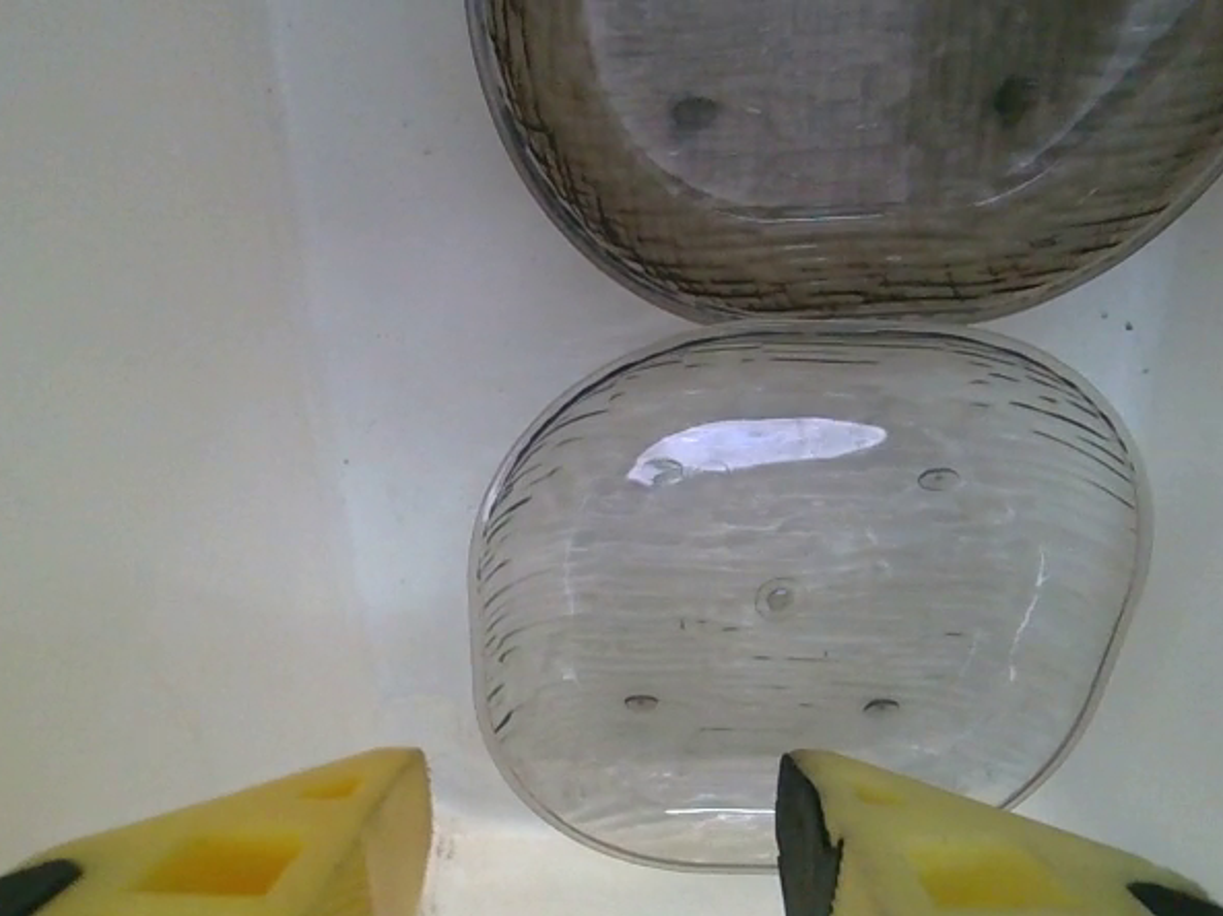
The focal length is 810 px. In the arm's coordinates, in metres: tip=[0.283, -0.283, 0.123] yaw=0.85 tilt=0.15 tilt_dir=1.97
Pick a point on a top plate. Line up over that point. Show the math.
Top plate: pixel (757, 155)
Going straight down, the gripper lands at: (569, 506)
Error right in the image ≈ 0.040 m
Error up in the image ≈ 0.076 m
Image right, in the arm's axes = (cos(yaw), sin(yaw)) = (cos(0.85), sin(0.85)) = (0.660, 0.751)
Image up, in the arm's axes = (-sin(yaw), cos(yaw)) = (-0.751, 0.660)
Move = error right × image right + error up × image up = 0.040 × (0.660, 0.751) + 0.076 × (-0.751, 0.660) = (-0.031, 0.080) m
Goal = tip + move = (0.283, -0.283) + (-0.031, 0.080) = (0.252, -0.203) m
Length of the move = √((-0.031)² + 0.080²) = 0.086 m
Lined up to begin with (within 0.02 m)? 0.086 ≥ 0.02, so no
